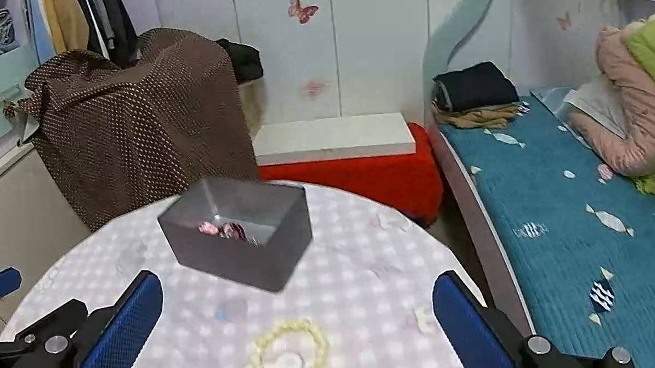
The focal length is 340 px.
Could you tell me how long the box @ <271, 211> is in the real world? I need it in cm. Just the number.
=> 17
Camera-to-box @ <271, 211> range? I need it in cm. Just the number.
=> 40
